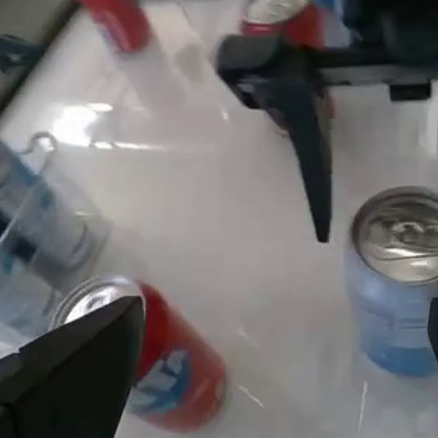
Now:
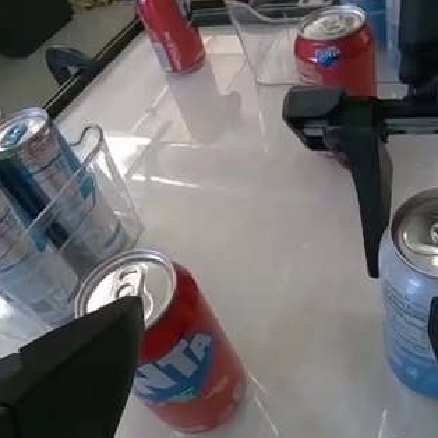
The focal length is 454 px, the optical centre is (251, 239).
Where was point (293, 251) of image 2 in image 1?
[262, 238]
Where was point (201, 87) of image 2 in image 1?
[151, 66]
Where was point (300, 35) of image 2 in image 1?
[245, 13]
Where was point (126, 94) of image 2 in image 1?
[74, 80]
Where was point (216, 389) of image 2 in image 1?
[198, 393]
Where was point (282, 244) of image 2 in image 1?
[251, 232]
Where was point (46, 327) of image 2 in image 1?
[28, 338]
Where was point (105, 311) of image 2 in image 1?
on the gripper
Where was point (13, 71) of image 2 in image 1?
out of view
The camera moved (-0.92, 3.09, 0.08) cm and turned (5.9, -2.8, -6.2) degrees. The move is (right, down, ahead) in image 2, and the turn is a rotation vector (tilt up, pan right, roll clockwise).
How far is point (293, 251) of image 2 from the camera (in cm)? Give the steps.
In image 1: (262, 238)
Lens distortion: small
Without the rotation = (262, 238) rotated by (-5.9, 2.8, 6.2) degrees = (282, 287)
Parallax in y = 287 - 251 = 36 px
Pixels from centre = 287 - 239 = 48 px
Depth = (focal length × move down - pixels from centre × move ahead) / parallax = (454 × 3.09 - 48 × 0.08) / 36 = (1402.86 - 3.84) / 36 = 1399.02 / 36 = 38.9 cm
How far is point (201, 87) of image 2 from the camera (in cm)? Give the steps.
In image 1: (151, 66)
Lens distortion: small
Without the rotation = (151, 66) rotated by (-5.9, 2.8, 6.2) degrees = (193, 111)
Parallax in y = 111 - 87 = 24 px
Pixels from centre = 111 - 239 = -128 px
Depth = (focal length × move down - pixels from centre × move ahead) / parallax = (454 × 3.09 - (-128) × 0.08) / 24 = (1402.86 - (-10.24)) / 24 = 1413.1 / 24 = 58.9 cm
